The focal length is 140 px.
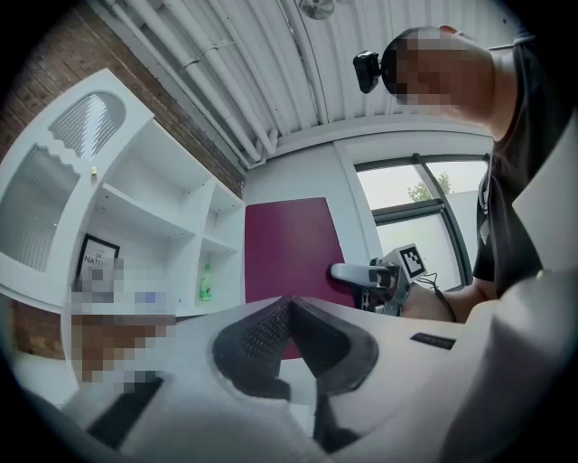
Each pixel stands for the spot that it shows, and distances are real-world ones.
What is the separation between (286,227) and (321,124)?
5.349 ft

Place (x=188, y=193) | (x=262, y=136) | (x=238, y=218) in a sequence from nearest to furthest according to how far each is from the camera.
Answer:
(x=188, y=193) → (x=238, y=218) → (x=262, y=136)

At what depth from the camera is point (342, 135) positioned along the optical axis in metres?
1.204

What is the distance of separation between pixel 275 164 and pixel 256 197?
466mm

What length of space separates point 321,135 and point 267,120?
603 mm

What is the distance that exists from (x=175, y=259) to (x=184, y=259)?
78 millimetres

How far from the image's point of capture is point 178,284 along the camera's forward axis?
1.491 feet

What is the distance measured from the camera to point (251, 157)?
121.4 cm

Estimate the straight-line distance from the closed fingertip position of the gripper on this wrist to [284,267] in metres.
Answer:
0.109

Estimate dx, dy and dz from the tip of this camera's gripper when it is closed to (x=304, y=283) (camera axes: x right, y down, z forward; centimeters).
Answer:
(1.6, 3.3, 9.5)

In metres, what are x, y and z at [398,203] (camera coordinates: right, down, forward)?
(1.116, -0.252, 1.164)

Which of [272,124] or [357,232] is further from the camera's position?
[272,124]

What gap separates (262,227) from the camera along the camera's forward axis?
256 millimetres

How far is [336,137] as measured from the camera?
48.77 inches

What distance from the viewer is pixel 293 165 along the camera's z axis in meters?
1.359

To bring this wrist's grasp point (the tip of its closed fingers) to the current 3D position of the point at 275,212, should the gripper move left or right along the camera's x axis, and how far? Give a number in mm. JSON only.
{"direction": "left", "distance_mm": 35}

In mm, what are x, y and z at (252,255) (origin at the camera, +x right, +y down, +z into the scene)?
(-64, 47, 230)

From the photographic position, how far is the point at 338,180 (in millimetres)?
1125

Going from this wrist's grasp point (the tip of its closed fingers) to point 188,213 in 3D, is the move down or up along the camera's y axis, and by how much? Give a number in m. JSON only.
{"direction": "up", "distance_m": 0.128}

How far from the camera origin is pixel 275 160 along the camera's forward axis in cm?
149.9

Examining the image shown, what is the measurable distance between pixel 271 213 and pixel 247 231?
5.8cm

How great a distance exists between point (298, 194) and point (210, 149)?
0.900 metres

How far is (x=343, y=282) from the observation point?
19.8 centimetres

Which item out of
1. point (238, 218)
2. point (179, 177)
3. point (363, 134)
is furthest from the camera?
point (363, 134)

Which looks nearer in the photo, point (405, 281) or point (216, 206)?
point (405, 281)

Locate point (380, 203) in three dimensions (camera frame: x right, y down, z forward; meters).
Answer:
(0.933, -0.261, 1.231)

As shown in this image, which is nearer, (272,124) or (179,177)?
(179,177)
